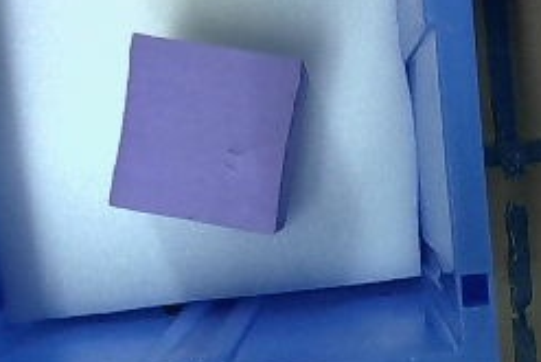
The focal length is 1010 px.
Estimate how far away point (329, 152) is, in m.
0.406
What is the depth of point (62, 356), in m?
0.365
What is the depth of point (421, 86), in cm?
35.3
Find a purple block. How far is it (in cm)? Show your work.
Position in the image: (209, 134)
Endpoints: (192, 220), (221, 47)
Span in pixels = sqrt((221 - 192)^2 + (220 - 47)^2) = 175 px
True span: about 5.9 cm
Depth = focal length * true span / span in pixels = 1010 * 5.9 / 175 = 34.1 cm
